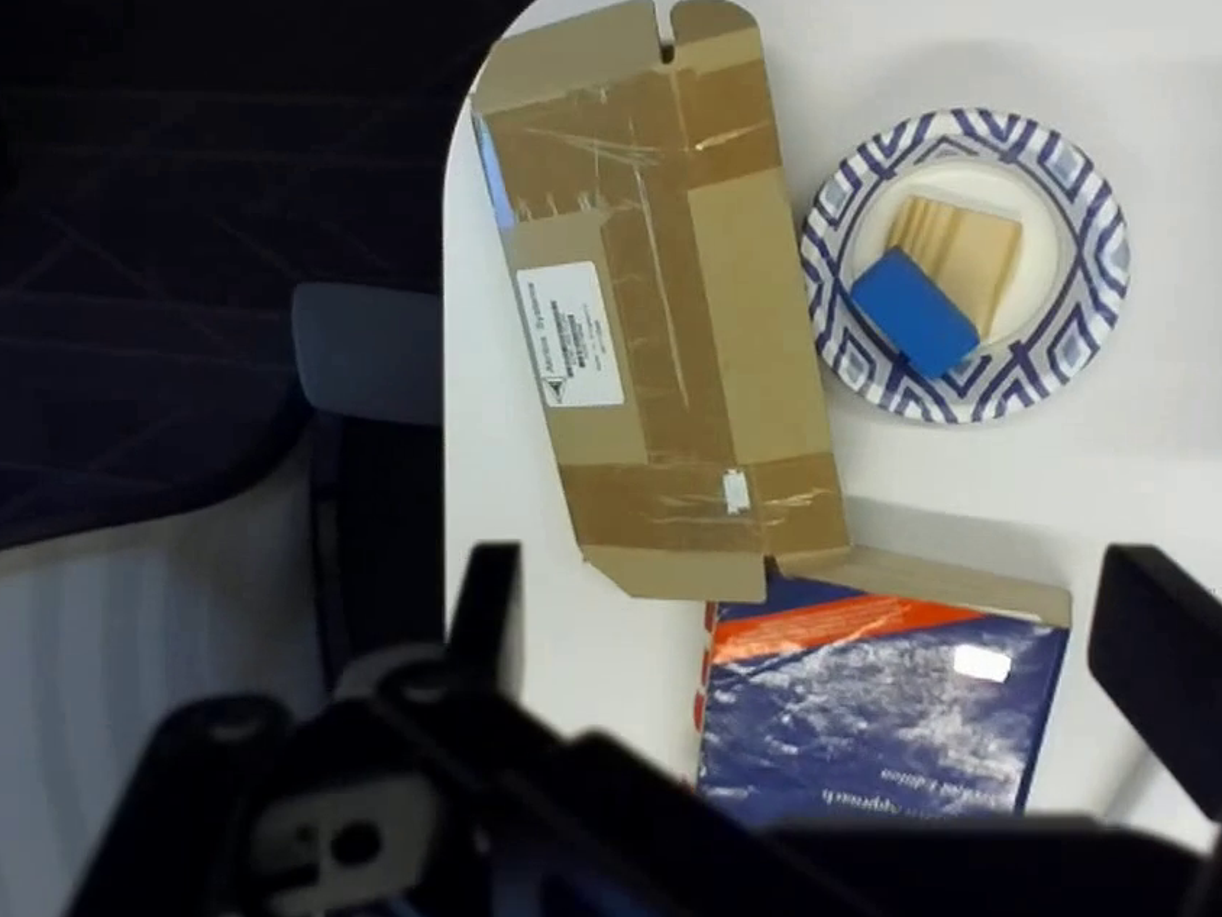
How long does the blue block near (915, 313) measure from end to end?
2.5 inches

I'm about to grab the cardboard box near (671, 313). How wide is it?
6.0 inches

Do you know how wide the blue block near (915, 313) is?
1.4 inches

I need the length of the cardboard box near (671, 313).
11.9 inches

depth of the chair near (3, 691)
25.5 inches

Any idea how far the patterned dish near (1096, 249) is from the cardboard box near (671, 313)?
7.8 inches

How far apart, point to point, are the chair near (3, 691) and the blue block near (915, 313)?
22.6 inches

